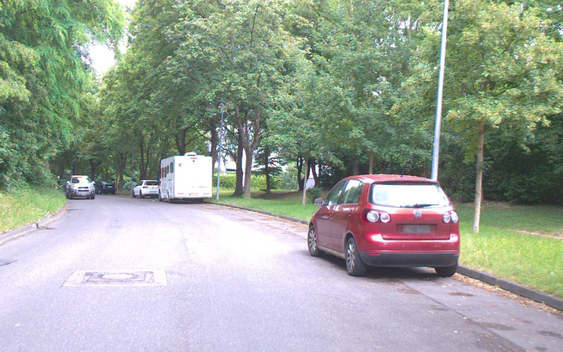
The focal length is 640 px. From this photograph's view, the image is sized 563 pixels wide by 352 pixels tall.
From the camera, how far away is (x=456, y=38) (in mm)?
14703

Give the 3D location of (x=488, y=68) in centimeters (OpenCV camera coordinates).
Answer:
(436, -216, 1354)

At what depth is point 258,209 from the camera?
2895 cm

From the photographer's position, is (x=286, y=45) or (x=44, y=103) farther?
(x=286, y=45)

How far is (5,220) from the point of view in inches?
629

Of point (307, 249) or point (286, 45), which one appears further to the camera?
point (286, 45)

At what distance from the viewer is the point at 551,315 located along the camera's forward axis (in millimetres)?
7318

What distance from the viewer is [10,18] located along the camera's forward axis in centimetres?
1966

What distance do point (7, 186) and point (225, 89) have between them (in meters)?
13.4

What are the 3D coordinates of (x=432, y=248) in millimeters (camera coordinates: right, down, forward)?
(2251, 1041, 9612)

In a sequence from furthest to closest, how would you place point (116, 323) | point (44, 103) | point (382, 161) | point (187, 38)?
point (382, 161) → point (187, 38) → point (44, 103) → point (116, 323)

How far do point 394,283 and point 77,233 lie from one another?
1005cm

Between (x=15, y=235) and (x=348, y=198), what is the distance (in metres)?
8.66

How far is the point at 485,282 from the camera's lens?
31.3ft

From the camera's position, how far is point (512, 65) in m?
13.4

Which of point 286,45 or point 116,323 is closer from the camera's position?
point 116,323

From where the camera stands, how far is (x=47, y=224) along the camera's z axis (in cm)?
1944

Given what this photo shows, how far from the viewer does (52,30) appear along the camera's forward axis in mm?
19978

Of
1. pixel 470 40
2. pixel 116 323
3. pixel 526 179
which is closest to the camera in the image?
pixel 116 323

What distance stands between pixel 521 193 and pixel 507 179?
0.83m

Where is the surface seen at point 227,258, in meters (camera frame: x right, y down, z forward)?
(-0.99, 1.43, 11.55)

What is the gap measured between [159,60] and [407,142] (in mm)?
21130

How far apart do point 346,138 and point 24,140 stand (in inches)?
492
